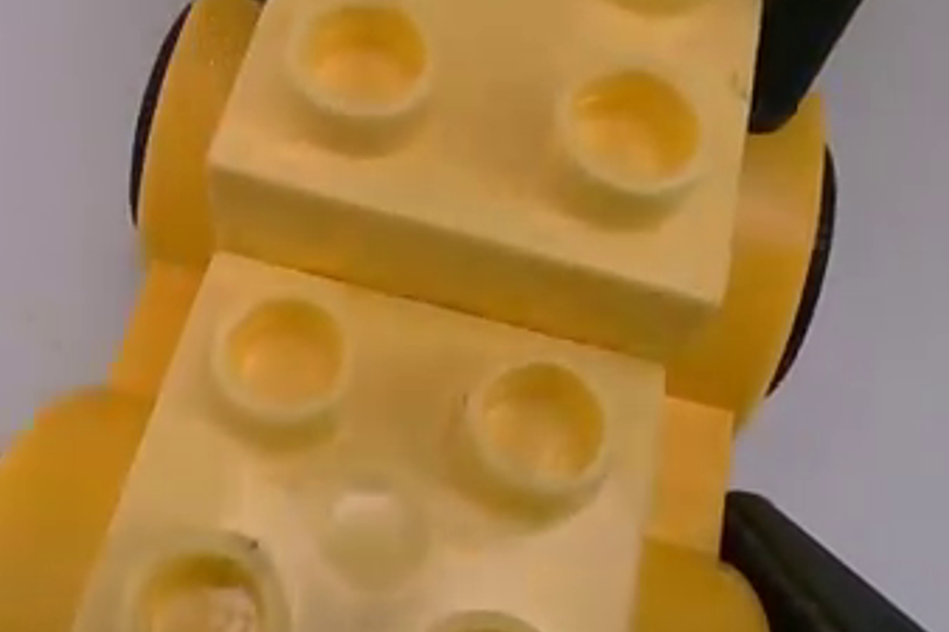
Query: what is distance of the pale yellow four-stud block at (386, 568) to the camera
1: 30 millimeters
2: 61 millimeters
Result: 2
